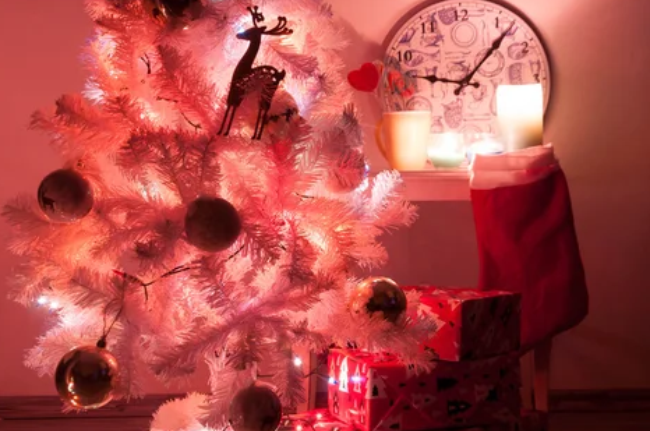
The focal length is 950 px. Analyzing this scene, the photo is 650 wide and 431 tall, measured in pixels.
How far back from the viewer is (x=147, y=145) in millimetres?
1763

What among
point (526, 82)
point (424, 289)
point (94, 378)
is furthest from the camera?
point (526, 82)

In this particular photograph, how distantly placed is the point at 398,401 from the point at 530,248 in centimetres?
69

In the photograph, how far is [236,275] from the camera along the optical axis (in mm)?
1960

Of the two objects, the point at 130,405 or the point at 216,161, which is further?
the point at 130,405

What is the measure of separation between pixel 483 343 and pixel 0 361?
159 cm

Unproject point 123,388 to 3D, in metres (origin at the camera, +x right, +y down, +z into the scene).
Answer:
(-0.38, 0.32, 1.78)

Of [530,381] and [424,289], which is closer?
[424,289]

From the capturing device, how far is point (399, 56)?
2838mm

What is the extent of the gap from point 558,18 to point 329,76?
44.9 inches

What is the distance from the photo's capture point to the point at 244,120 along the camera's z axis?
1821 millimetres

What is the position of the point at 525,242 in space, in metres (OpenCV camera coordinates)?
(0.52, 0.07, 2.45)

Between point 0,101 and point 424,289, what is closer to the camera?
point 424,289

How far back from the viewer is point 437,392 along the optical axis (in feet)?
6.49

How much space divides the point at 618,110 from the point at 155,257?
1655 millimetres

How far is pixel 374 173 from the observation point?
9.28 feet

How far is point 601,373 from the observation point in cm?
285

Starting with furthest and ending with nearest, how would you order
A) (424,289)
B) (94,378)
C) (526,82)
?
(526,82)
(424,289)
(94,378)

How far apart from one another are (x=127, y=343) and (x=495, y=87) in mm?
1488

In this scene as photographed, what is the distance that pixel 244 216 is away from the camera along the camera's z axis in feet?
5.89

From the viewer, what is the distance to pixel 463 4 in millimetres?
2825

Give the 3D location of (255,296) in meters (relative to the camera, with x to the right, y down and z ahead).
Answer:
(-0.13, 0.16, 1.84)

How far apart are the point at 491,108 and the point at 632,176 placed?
47cm
